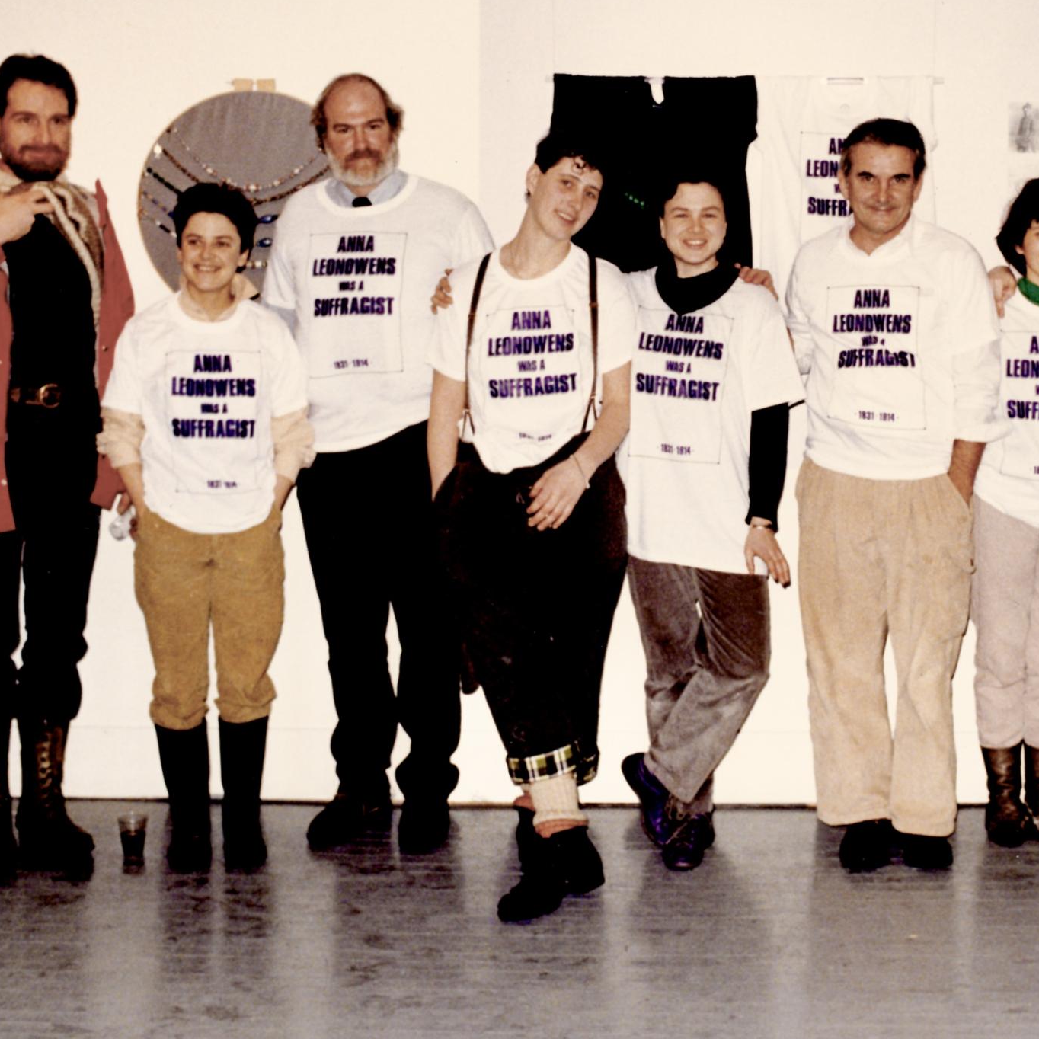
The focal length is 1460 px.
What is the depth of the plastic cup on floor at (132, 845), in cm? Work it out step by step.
Edges: (131, 814), (138, 868)
Physical size ≈ 13.1 cm
Size in pixels = √((138 − 131)² + (868 − 814)²) = 54 px
Distance from the camera = focal length × physical size ÷ size in pixels = 1460 × 13.1 ÷ 54 = 354.2 cm
